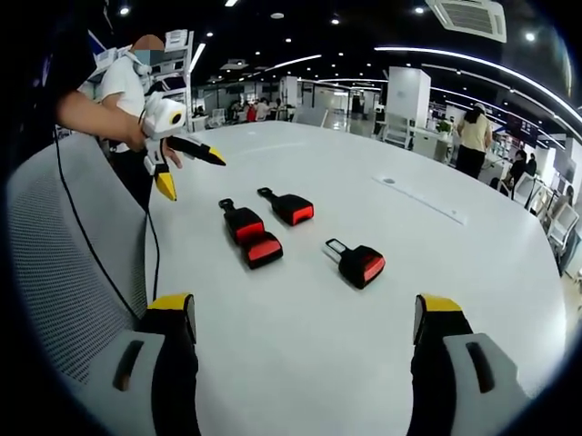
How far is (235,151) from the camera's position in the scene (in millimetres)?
800

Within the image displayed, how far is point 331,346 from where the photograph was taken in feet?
0.535

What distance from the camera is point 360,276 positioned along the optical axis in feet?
0.730

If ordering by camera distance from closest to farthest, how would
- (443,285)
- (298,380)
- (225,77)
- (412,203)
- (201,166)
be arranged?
(298,380), (443,285), (412,203), (201,166), (225,77)

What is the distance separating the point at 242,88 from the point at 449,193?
24.202ft

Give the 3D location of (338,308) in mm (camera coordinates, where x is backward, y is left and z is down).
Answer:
(-205, -48, 107)

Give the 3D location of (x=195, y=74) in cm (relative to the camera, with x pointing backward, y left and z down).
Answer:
(-447.6, 340.1, -479.9)

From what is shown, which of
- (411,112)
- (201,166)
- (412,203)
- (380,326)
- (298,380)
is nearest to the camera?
(298,380)

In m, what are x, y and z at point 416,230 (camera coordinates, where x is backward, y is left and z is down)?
(-0.340, -0.244, 0.027)

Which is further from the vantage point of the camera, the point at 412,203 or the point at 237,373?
the point at 412,203

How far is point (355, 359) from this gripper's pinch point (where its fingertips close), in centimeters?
10.0

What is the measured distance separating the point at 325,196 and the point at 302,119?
1.438 metres

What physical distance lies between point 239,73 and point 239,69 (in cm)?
21.3

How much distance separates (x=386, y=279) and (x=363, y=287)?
4.3 centimetres

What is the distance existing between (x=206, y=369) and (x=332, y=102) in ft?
22.727

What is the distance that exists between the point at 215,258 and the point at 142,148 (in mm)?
272

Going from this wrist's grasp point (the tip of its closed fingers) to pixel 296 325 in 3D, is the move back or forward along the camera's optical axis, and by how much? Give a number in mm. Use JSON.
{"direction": "forward", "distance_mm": 59}

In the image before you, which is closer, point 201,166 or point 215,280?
point 215,280

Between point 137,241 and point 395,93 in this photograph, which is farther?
point 395,93

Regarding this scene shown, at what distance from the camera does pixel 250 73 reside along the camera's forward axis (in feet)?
17.740

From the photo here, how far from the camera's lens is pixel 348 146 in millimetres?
929

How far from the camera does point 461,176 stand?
76.1 cm

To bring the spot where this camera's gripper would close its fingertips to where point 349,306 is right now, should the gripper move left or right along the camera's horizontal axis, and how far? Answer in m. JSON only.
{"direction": "right", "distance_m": 0.058}

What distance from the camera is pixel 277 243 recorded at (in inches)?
10.28

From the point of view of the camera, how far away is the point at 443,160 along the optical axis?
8.467 feet

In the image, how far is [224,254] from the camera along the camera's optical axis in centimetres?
27.3

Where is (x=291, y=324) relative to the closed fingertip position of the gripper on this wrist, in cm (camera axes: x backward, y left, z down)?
(-6.1, 1.0, 5.5)
